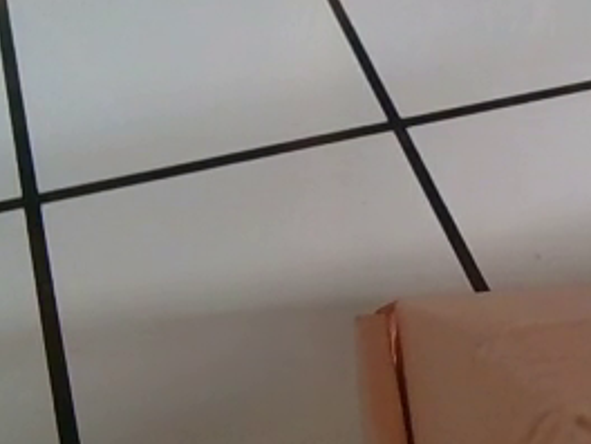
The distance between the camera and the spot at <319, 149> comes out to 25.0 centimeters.
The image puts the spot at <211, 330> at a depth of 21.4 centimeters.
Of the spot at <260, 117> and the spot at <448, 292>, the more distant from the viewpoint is the spot at <260, 117>.
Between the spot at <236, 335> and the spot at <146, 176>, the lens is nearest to the spot at <236, 335>.
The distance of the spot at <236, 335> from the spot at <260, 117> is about 7.2 centimeters.
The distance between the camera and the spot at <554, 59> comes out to 27.5 centimeters.
